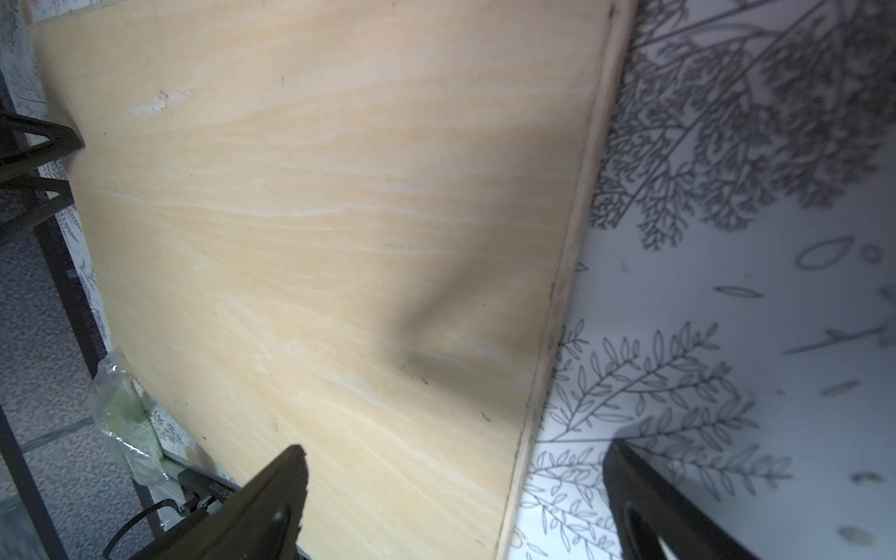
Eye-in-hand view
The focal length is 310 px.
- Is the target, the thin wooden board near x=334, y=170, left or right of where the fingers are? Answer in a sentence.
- Relative to the gripper, the thin wooden board is on the left.
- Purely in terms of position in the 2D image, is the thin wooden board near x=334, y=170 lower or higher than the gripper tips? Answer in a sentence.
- In the 2D image, the thin wooden board near x=334, y=170 appears higher than the gripper tips.
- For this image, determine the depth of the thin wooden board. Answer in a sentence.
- Relative to the camera, the thin wooden board sits at a depth of 120 millimetres.
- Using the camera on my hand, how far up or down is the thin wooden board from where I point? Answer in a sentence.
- The tool-frame vertical offset from the gripper line to the thin wooden board comes out to 70 millimetres up.
